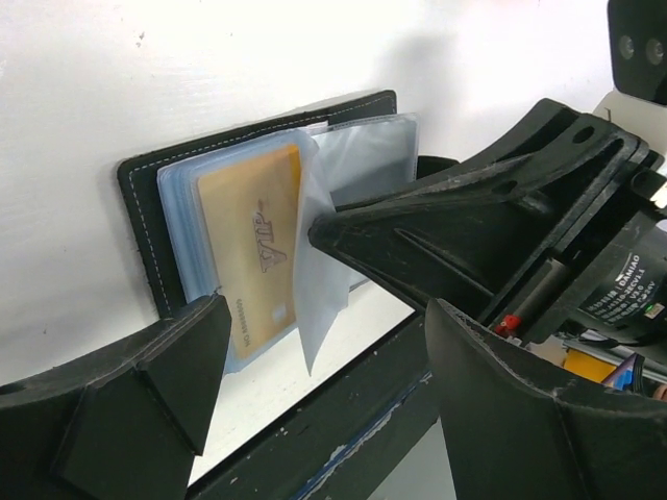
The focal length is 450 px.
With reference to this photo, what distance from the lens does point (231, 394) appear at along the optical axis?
0.728 ft

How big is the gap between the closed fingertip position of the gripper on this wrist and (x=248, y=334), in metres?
0.068

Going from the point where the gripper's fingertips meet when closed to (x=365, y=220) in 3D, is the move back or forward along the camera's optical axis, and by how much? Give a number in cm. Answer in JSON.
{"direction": "forward", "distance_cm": 3.7}

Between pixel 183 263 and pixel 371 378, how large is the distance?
0.187 meters

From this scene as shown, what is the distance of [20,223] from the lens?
0.453 feet

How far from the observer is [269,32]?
7.37 inches

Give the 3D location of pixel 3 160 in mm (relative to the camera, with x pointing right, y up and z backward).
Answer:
(-95, 26, -131)

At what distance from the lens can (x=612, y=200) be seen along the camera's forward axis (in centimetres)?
17.2

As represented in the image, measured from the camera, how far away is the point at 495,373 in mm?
82

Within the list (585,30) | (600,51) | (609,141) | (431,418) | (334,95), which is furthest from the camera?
(600,51)

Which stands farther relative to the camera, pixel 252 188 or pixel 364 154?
pixel 364 154

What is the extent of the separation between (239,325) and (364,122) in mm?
116

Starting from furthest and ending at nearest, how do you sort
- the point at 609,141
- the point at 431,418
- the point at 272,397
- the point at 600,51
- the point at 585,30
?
the point at 600,51, the point at 585,30, the point at 431,418, the point at 272,397, the point at 609,141

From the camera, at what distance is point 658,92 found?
0.176 metres

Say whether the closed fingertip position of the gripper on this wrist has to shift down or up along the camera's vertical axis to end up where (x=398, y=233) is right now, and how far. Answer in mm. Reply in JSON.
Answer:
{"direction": "up", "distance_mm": 25}

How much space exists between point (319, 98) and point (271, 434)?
7.21 inches

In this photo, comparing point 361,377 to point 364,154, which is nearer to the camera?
point 364,154

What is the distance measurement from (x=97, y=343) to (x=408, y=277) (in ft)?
0.407

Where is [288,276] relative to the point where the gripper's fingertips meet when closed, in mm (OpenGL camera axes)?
(-19, 6, -64)

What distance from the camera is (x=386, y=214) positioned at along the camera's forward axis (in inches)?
7.26

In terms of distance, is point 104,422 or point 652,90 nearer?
point 104,422

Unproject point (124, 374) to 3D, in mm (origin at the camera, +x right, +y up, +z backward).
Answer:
(-38, -23, -81)

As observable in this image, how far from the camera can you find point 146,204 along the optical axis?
0.529ft

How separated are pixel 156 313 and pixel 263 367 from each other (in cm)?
7.3

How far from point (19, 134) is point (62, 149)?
0.46 inches

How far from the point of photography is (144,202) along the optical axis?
161mm

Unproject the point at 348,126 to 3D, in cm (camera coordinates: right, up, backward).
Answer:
(0.7, 6.0, -22.1)
